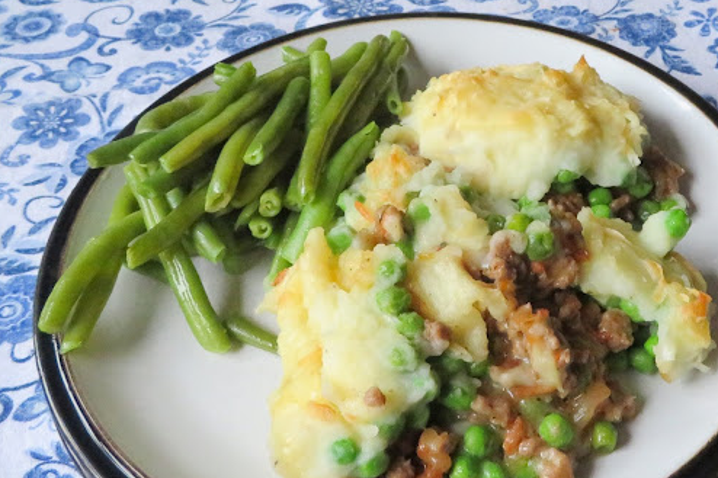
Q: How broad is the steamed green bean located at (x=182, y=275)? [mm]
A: 10 millimeters
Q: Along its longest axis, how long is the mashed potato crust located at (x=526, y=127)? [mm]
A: 90 millimeters or so.
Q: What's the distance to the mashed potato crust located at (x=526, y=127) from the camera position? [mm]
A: It's 508 millimeters away.
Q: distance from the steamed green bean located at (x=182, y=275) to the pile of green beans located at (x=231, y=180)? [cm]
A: 4.0 centimeters
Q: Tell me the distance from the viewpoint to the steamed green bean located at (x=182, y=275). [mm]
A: The camera is 498 millimeters from the steamed green bean located at (x=182, y=275).
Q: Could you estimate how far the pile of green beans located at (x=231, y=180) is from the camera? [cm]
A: Looks like 51.3 centimeters.
